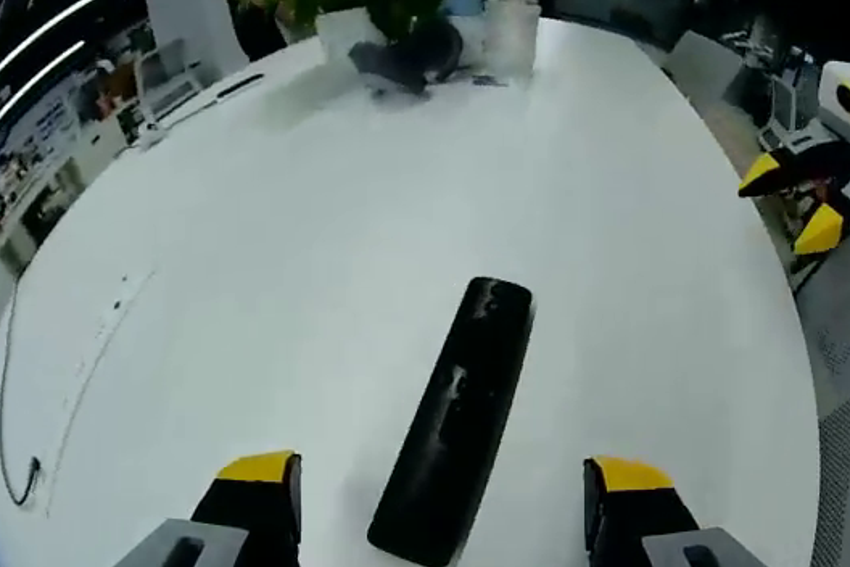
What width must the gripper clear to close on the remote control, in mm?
40
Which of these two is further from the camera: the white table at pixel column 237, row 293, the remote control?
white table
